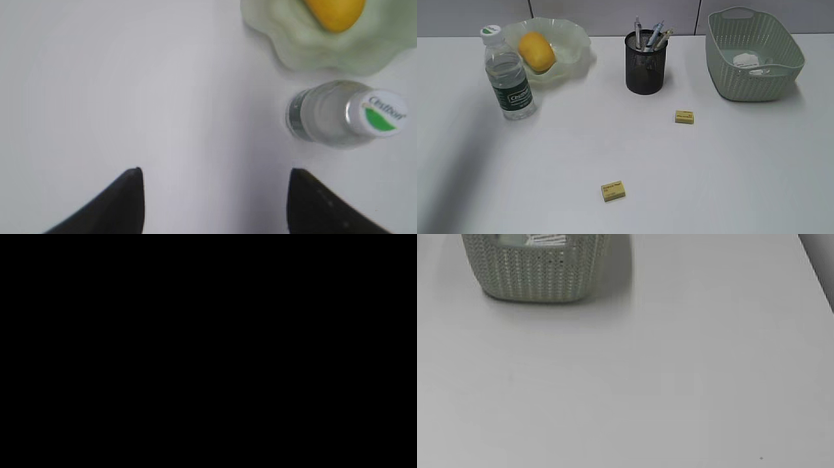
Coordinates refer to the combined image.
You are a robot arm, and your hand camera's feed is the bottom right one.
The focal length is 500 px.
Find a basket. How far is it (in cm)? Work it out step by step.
Location: (538, 271)
Endpoints: (465, 251), (607, 251)
Size in pixels = 607 − 465 = 142 px
True size ≈ 13.7 cm
Distance from the camera = focal length × true size ÷ size in pixels = 500 × 13.7 ÷ 142 = 48.2 cm
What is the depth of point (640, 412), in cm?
44.0
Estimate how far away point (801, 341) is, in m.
0.499
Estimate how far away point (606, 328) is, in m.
0.505
